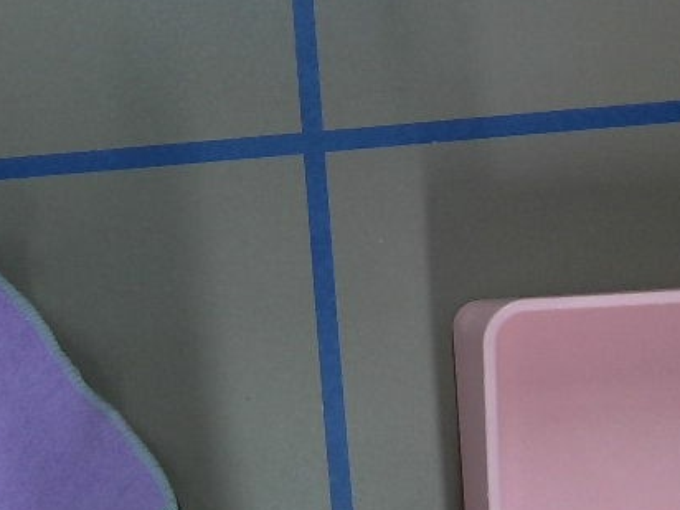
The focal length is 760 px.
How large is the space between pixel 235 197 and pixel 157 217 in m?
0.038

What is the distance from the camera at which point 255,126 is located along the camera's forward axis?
1.176 feet

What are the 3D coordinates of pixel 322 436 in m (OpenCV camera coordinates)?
(-0.008, 0.086, 0.363)

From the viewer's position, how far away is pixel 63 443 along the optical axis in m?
0.354

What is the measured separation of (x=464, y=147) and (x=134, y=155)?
0.156 meters

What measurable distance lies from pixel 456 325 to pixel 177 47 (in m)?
0.184

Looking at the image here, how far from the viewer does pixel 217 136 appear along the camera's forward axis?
1.174 ft

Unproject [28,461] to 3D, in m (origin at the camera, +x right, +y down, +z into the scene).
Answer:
(-0.147, 0.098, 0.354)

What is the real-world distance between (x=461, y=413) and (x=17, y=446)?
20.8cm

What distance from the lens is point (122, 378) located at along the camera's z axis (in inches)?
14.08

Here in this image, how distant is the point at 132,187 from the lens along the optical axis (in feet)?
1.169

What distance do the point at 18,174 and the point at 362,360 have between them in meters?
0.186

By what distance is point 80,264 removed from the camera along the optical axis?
35.6cm

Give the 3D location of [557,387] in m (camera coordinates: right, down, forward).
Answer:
(0.100, 0.061, 0.364)

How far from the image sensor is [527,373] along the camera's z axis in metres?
0.364

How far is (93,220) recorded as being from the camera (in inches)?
14.01

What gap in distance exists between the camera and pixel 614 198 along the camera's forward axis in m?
0.367

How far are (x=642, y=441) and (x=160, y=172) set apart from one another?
258 millimetres
